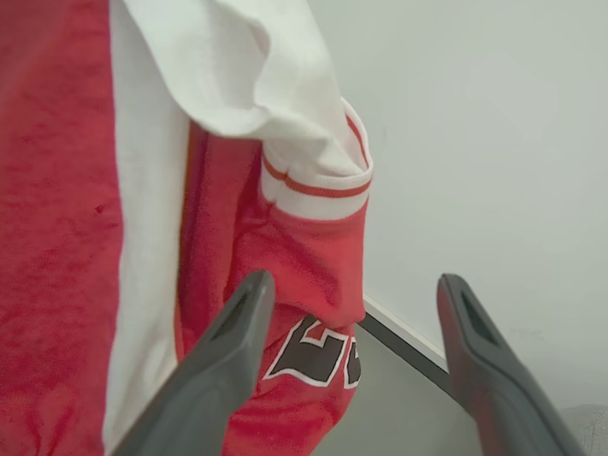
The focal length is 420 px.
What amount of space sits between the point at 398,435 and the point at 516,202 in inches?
16.79

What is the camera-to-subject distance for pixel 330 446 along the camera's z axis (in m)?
0.621

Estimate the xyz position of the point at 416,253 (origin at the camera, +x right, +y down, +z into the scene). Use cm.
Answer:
(19.8, 4.5, 72.5)

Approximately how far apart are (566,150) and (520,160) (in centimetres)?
6.3

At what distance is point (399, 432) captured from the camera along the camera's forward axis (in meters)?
0.668

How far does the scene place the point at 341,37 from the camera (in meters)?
0.723

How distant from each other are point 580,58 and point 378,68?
30.3cm

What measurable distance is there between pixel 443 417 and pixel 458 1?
0.681 m

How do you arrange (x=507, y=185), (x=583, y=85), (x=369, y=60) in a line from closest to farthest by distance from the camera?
1. (x=583, y=85)
2. (x=507, y=185)
3. (x=369, y=60)

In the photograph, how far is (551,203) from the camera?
1.824 feet

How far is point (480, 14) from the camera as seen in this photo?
569mm

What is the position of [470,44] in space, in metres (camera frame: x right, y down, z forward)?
(0.237, -0.265, 0.586)

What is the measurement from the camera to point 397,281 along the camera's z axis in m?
0.765

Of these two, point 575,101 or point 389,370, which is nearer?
point 575,101

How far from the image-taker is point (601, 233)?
52.0cm

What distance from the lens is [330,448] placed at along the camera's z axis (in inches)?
24.27

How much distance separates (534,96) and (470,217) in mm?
198

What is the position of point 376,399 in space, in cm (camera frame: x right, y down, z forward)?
(12.8, 30.8, 71.8)

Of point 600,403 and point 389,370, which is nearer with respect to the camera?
point 600,403

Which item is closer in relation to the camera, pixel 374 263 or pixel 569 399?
pixel 569 399

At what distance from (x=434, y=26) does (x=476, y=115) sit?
14.5 centimetres

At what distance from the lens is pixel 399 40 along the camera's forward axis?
0.657 meters

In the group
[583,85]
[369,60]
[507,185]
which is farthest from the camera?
[369,60]
